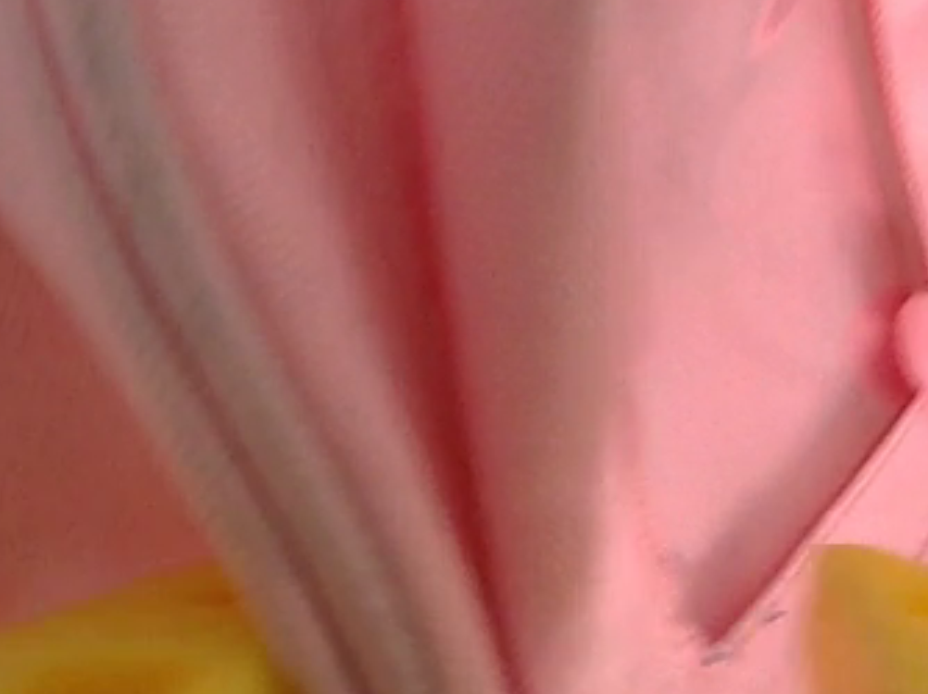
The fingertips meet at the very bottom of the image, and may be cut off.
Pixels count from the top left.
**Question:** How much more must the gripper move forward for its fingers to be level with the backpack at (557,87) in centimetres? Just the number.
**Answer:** 2.1

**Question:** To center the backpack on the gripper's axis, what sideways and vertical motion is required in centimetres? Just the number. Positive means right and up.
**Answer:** -0.3, 4.5

